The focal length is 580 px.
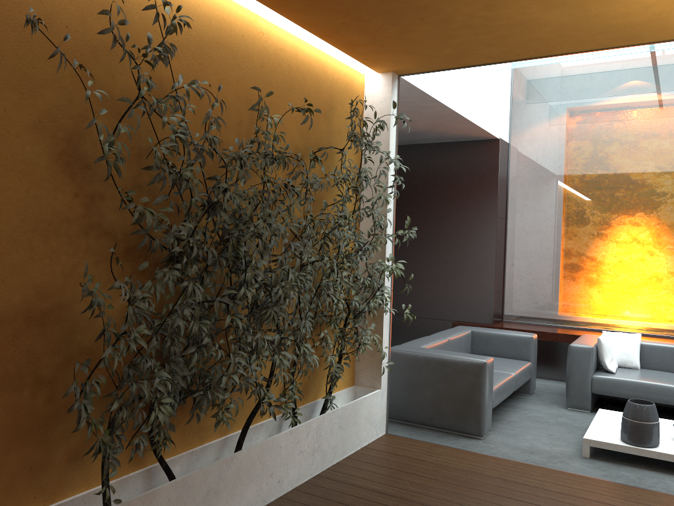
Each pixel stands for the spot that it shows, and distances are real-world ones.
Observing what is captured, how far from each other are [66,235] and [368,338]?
8.01 feet

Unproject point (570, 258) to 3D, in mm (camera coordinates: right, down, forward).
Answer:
(2998, 72, 7501)

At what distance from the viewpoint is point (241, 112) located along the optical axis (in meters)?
3.55

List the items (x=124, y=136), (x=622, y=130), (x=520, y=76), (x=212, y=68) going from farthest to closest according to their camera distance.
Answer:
(x=520, y=76) > (x=622, y=130) > (x=212, y=68) > (x=124, y=136)

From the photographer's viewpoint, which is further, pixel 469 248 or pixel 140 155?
pixel 469 248

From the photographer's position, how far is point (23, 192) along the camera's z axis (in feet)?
7.88

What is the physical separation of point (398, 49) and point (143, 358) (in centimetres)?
287

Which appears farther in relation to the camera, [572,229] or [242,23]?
[572,229]

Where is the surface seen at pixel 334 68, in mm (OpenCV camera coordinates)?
(-23, -1408, 4451)

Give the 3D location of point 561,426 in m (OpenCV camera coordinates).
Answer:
(2.03, 1.57, 5.28)

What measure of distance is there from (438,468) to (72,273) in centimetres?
284

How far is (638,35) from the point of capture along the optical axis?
3785 mm

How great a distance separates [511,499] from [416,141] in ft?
17.0

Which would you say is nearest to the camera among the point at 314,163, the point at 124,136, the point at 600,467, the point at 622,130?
the point at 124,136

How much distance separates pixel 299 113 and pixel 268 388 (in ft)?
6.26

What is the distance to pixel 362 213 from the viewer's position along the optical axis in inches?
176

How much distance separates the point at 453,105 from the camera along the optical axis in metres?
6.00

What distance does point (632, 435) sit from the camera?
4.36 meters

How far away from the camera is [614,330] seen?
723cm

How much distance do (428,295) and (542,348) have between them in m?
1.62

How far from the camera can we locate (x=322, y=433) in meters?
4.03

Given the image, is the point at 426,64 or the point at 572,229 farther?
the point at 572,229

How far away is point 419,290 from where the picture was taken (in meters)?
8.04
